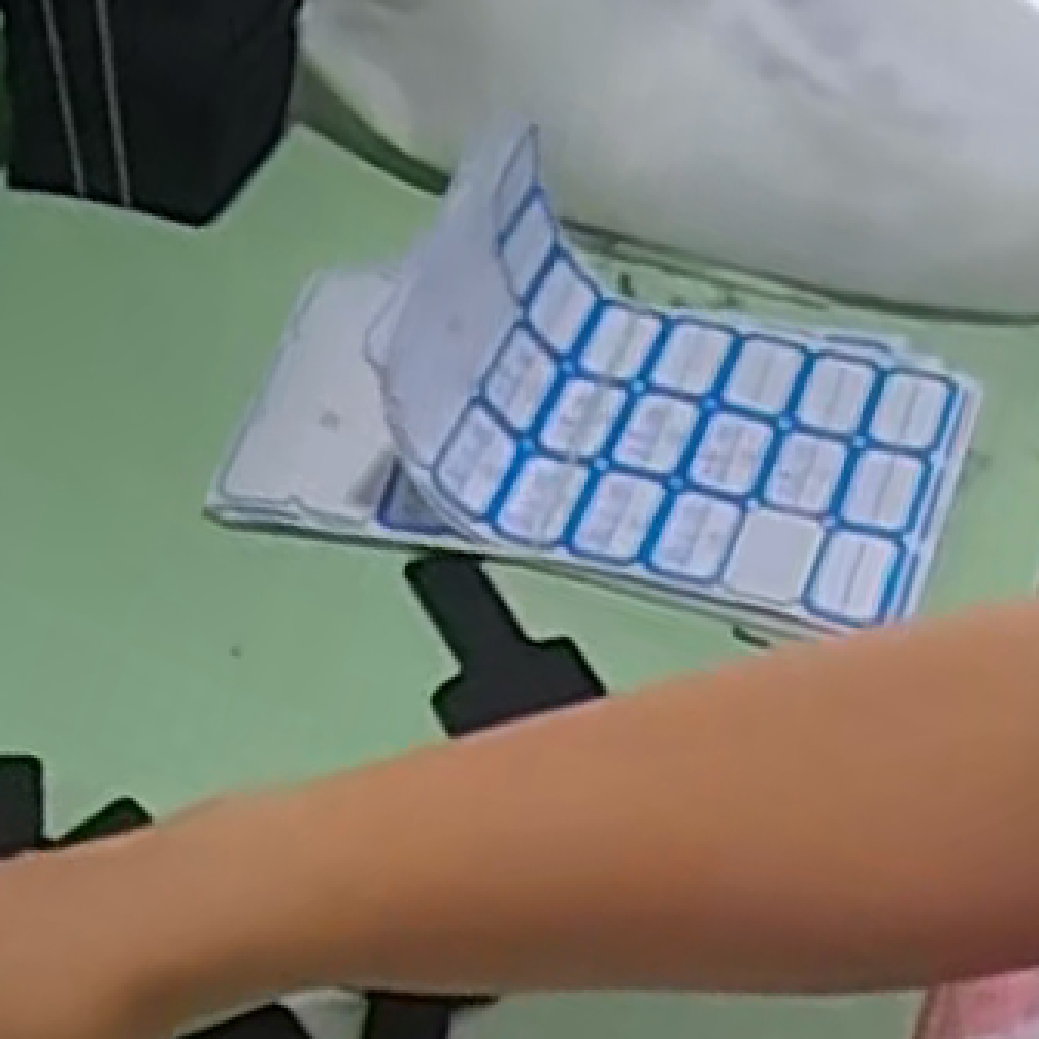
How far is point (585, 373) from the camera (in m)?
0.60
